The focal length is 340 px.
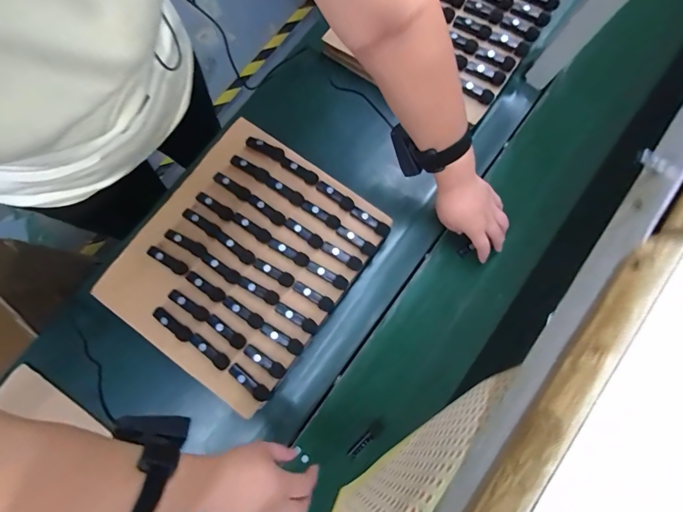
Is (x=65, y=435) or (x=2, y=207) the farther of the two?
(x=2, y=207)

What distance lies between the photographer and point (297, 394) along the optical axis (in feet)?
1.752

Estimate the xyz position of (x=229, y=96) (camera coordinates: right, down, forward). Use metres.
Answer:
(-0.447, -0.640, 1.369)

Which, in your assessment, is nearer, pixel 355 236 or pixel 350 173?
pixel 355 236

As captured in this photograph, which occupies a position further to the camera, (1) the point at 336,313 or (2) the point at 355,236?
(1) the point at 336,313

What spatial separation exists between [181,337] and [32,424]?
20.7 cm

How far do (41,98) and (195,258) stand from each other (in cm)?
27.9

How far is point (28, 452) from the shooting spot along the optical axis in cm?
25.9

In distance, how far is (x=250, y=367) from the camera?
0.472m

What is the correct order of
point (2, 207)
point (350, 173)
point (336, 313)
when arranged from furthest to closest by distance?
point (2, 207) → point (350, 173) → point (336, 313)

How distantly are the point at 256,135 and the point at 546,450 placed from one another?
0.541m

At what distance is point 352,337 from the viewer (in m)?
0.560

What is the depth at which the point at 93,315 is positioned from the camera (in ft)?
1.867

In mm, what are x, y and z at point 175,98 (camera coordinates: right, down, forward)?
(-242, -230, 498)

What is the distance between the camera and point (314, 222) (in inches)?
20.08

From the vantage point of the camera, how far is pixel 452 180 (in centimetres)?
43.9

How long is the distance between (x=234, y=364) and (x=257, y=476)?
6.01 inches

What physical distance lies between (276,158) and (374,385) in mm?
398

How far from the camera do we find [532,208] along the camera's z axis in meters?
0.689

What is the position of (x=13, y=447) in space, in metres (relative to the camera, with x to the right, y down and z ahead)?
(-0.243, 0.142, 0.253)

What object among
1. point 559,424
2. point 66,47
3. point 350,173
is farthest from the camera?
point 350,173

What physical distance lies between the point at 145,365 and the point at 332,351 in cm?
29.0

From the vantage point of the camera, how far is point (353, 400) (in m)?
0.550
